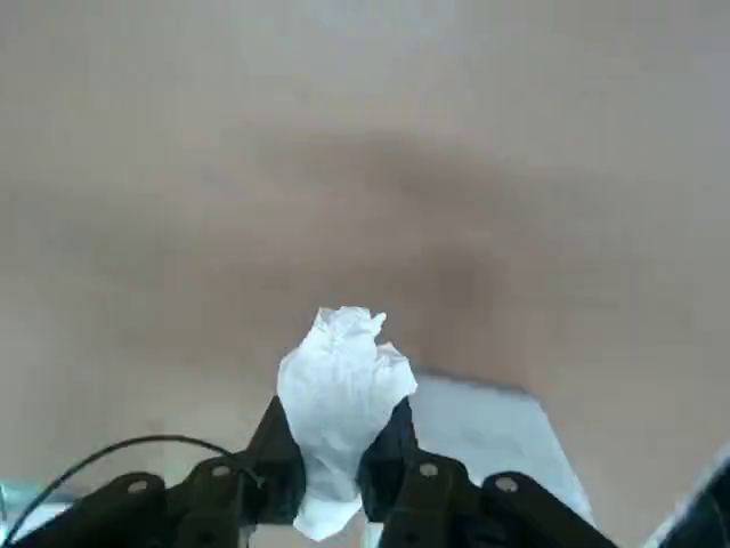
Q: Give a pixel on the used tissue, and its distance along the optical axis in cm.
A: (338, 403), 12.6 centimeters
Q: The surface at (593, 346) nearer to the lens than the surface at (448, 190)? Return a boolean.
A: False
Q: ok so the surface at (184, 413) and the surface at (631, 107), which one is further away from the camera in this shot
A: surface at (184, 413)
